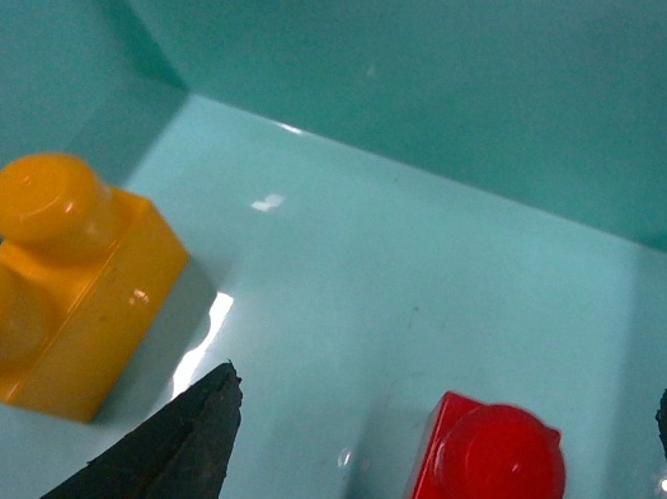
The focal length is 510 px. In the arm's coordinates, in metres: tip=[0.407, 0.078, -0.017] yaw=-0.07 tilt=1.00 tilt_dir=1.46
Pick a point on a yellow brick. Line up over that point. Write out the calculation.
Yellow brick: pixel (67, 288)
Spot straight below the gripper: (419, 436)
Gap right in the image: about -0.095 m
Gap up in the image: about 0.027 m
Image right, in the arm's axes = (cos(yaw), sin(yaw)) = (cos(-0.07), sin(-0.07)) = (0.998, -0.070)
Image up, in the arm's axes = (-sin(yaw), cos(yaw)) = (0.070, 0.998)
Move = gap right * image right + gap up * image up = -0.095 * (0.998, -0.070) + 0.027 * (0.070, 0.998) = (-0.093, 0.034) m
Goal = tip + move = (0.407, 0.078) + (-0.093, 0.034) = (0.314, 0.112) m
Distance to move = sqrt((-0.093)^2 + 0.034^2) = 0.099 m
Already lined up (within 0.02 m)? 0.099 >= 0.02, so no
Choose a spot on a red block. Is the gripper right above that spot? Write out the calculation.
Red block: pixel (489, 471)
Spot straight below the gripper: (419, 436)
Gap right in the image: about 0.010 m
Gap up in the image: about -0.015 m
Image right, in the arm's axes = (cos(yaw), sin(yaw)) = (cos(-0.07), sin(-0.07)) = (0.998, -0.070)
Image up, in the arm's axes = (-sin(yaw), cos(yaw)) = (0.070, 0.998)
Move = gap right * image right + gap up * image up = 0.010 * (0.998, -0.070) + (-0.015) * (0.070, 0.998) = (0.009, -0.016) m
Goal = tip + move = (0.407, 0.078) + (0.009, -0.016) = (0.416, 0.062) m
Distance to move = sqrt(0.009^2 + (-0.016)^2) = 0.018 m
Lined up (within 0.02 m)? 0.018 < 0.02, so yes
